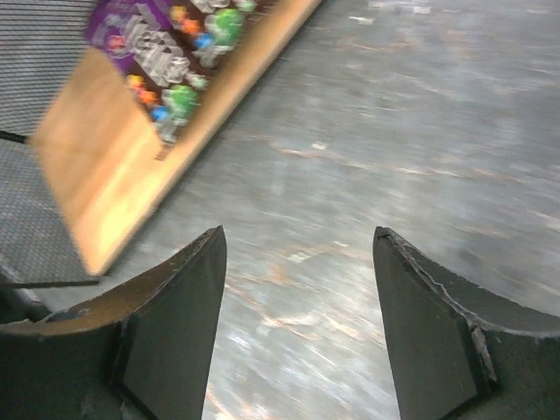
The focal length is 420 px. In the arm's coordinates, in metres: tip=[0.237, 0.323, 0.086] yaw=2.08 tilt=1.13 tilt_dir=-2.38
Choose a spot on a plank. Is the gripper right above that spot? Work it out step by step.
Plank: at (94, 143)
Where the gripper would land: (372, 245)
Gap right in the image ≈ -0.210 m
Gap up in the image ≈ 0.081 m
Image right, in the arm's axes = (cos(yaw), sin(yaw)) = (cos(2.08), sin(2.08)) = (-0.487, 0.873)
Image up, in the arm's axes = (-sin(yaw), cos(yaw)) = (-0.873, -0.487)
Move = gap right × image right + gap up × image up = -0.210 × (-0.487, 0.873) + 0.081 × (-0.873, -0.487) = (0.032, -0.223) m
New position = tip + move = (0.237, 0.323) + (0.032, -0.223) = (0.269, 0.100) m
Distance to move = √(0.032² + (-0.223)²) = 0.225 m
Lined up (within 0.02 m)? 0.225 ≥ 0.02, so no
